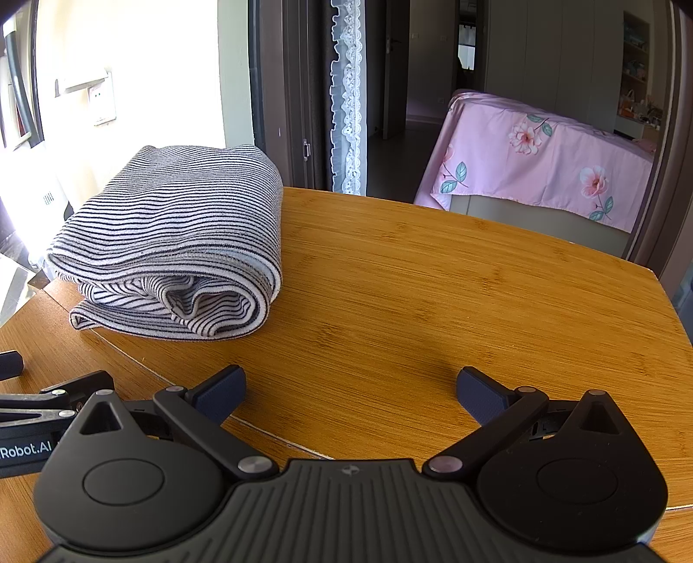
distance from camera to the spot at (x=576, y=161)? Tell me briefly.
It's roughly 0.839 metres from the lens.
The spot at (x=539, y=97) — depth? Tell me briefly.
Maybe 2.213 metres.
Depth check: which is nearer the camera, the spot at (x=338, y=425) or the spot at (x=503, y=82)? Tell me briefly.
Pretty sure it's the spot at (x=338, y=425).
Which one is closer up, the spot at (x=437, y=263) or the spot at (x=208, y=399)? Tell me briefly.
It looks like the spot at (x=208, y=399) is nearer.
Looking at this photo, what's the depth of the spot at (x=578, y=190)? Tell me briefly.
Maybe 0.893 metres.
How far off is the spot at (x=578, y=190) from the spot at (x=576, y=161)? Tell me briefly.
approx 0.108 metres
